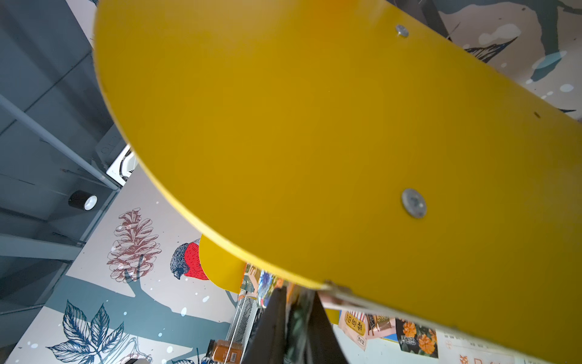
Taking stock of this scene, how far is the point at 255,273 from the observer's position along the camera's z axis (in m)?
0.327

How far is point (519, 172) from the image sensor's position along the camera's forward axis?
0.116 metres

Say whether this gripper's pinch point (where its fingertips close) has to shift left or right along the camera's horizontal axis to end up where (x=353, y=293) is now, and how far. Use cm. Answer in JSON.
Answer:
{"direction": "right", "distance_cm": 1.7}

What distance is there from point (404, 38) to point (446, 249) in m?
0.134

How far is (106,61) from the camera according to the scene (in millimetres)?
62

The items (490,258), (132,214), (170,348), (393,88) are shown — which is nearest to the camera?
(490,258)

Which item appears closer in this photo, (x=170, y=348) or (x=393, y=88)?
(x=393, y=88)

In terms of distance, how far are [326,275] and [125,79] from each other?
0.081m

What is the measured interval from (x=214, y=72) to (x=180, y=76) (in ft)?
0.037

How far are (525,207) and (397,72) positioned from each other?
92mm

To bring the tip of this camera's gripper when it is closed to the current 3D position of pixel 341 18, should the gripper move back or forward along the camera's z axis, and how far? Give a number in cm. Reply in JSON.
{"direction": "forward", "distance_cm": 2.8}

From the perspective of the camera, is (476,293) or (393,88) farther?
(393,88)

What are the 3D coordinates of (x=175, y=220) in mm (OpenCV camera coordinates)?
(-463, 152, 808)

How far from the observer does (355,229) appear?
0.067 meters

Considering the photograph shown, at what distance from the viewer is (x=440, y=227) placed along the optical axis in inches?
3.11

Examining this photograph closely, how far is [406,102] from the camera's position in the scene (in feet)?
0.352

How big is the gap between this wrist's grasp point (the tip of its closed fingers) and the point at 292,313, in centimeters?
2.4

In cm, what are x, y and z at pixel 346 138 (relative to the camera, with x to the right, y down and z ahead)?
(2.2, -1.5, 8.2)

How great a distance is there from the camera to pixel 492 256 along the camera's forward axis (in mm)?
82

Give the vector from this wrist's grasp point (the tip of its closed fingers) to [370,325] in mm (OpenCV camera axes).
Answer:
(159, 226, 319)

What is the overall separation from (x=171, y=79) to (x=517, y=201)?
0.535 ft

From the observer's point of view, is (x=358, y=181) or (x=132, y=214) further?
(x=132, y=214)

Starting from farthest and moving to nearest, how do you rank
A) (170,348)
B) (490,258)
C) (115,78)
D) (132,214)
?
(132,214) > (170,348) > (490,258) > (115,78)

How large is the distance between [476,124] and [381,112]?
74 mm

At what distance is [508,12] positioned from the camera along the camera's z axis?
0.268m

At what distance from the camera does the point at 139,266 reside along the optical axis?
0.729 m

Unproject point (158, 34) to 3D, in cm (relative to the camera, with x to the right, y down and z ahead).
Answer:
(-4.7, -4.8, 7.2)
